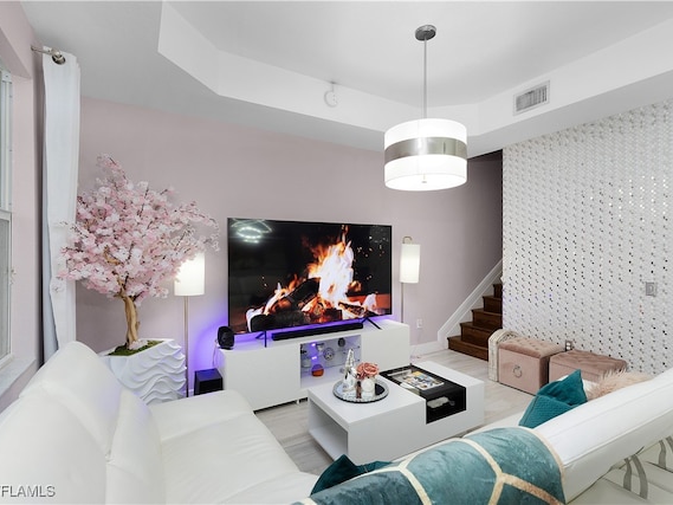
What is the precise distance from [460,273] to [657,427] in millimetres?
3751

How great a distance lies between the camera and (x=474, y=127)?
3373mm

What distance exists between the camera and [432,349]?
4.34 meters

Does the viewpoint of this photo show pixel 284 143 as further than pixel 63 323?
Yes

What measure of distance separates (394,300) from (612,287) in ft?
6.90

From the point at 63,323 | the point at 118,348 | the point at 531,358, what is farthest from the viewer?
the point at 531,358

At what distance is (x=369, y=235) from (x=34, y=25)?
2.82 meters

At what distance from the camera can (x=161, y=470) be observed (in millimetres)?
1387

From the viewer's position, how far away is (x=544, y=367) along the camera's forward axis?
3.01 metres

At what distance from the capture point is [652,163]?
2708 mm

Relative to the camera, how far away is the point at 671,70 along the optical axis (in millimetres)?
2171

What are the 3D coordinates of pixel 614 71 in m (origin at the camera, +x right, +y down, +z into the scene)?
(2.03, -1.32, 2.42)

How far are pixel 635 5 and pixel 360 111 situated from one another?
6.54 ft

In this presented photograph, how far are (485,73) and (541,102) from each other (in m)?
0.53

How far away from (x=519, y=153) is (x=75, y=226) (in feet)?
13.2

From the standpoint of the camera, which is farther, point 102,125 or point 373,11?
point 102,125

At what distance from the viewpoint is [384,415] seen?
195 cm

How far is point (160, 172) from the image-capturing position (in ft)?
9.52

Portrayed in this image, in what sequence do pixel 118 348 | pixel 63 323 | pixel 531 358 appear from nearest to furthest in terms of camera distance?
pixel 63 323 < pixel 118 348 < pixel 531 358

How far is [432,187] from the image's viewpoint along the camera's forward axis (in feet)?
7.16

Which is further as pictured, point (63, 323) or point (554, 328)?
point (554, 328)

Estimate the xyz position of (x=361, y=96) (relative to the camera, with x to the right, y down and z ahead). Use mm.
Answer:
(237, -1447, 3182)

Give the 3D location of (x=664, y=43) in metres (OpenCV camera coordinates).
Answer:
(2.17, -1.39, 2.18)
